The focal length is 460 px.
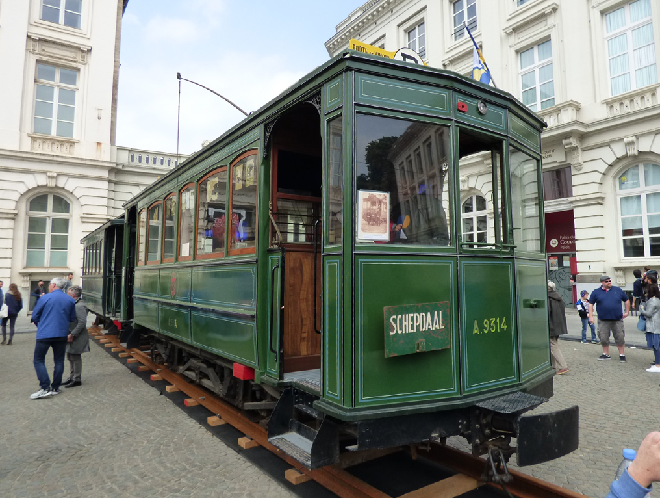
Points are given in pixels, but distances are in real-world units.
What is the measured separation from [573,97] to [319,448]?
15009 millimetres

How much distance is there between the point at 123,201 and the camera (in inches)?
763

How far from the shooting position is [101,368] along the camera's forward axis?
27.1ft

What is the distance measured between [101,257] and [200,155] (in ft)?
23.5

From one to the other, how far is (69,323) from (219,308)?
3238 millimetres

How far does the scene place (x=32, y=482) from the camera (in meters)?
3.65

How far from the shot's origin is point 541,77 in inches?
613

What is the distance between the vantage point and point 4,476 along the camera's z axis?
3.76 meters

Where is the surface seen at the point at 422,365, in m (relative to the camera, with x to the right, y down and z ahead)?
(0.62, 0.78, 3.06)

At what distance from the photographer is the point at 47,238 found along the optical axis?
1796 centimetres

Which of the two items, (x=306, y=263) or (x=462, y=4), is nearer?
(x=306, y=263)

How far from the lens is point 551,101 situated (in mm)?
15209

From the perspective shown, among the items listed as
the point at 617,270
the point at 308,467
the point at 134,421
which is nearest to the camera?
the point at 308,467

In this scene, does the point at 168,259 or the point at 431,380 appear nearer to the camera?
the point at 431,380

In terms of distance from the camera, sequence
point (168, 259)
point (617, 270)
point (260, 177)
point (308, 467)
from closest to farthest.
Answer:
point (308, 467) < point (260, 177) < point (168, 259) < point (617, 270)

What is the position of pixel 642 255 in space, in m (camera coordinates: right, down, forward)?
(8.92, 0.18, 13.07)

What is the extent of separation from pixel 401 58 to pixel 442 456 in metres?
3.63

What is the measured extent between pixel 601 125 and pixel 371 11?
1209cm

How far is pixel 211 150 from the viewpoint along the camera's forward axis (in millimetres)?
5269

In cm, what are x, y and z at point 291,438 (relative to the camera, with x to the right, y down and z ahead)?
(-29, 142, 343)

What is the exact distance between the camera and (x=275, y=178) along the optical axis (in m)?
4.33

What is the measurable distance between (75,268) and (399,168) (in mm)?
18531

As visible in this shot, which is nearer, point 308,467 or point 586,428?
point 308,467
